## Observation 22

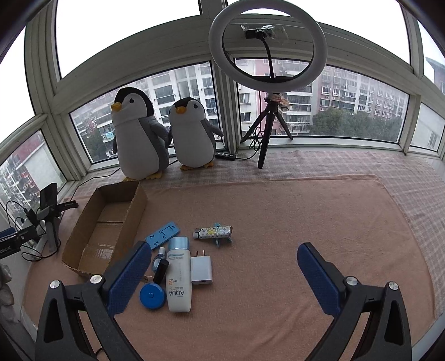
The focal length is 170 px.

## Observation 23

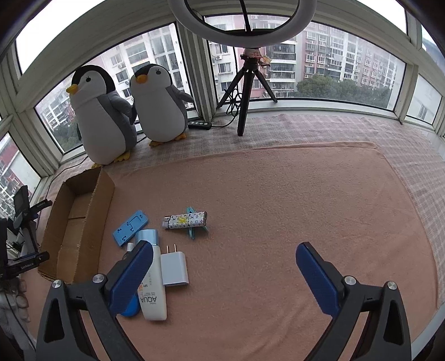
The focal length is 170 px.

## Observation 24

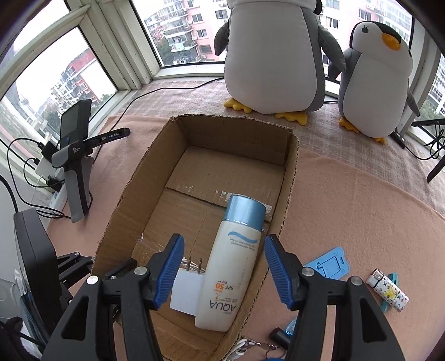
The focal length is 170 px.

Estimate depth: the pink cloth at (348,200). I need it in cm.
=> 18.7 cm.
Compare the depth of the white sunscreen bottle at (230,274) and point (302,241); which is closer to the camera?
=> The white sunscreen bottle at (230,274).
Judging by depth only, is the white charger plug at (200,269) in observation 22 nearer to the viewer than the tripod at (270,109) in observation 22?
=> Yep.
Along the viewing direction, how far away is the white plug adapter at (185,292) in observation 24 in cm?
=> 14.8 cm.
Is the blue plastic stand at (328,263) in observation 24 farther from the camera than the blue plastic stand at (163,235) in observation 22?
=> Nope.
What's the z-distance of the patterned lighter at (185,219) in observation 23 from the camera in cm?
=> 26.5 cm.
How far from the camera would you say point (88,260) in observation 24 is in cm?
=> 14.9 cm.
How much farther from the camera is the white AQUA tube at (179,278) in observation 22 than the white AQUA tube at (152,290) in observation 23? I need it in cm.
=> 5.8 cm.
